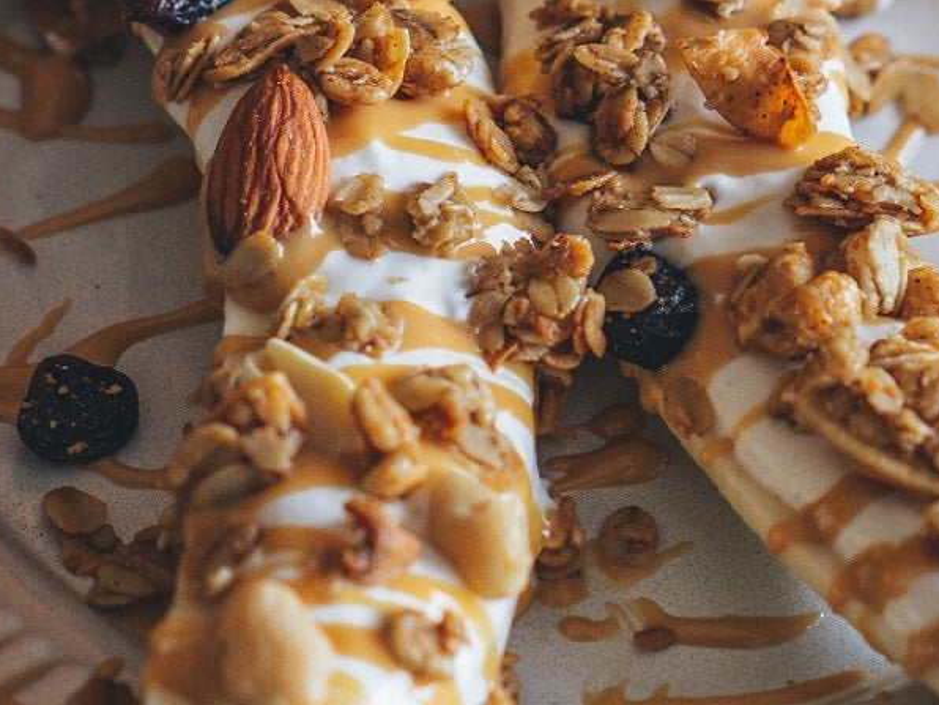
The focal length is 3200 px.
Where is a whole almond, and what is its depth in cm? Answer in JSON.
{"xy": [268, 163], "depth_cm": 37.2}
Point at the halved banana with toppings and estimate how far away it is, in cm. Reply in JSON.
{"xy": [298, 248], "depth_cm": 36.9}
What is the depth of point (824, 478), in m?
0.360
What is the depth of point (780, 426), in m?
0.364
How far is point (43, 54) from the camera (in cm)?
42.5
